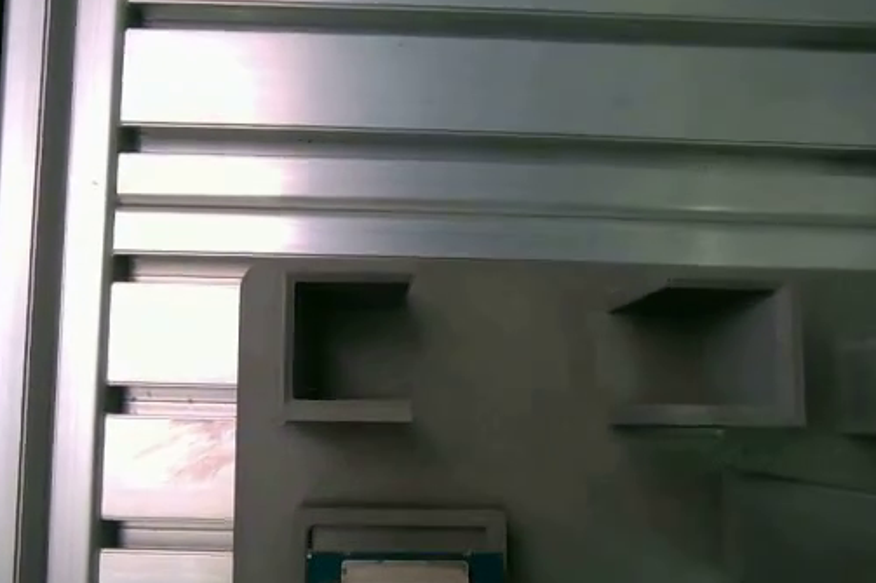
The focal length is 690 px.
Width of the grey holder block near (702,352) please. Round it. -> 0.04 m
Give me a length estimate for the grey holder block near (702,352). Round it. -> 0.05 m
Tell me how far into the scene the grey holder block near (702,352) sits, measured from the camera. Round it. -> 0.20 m
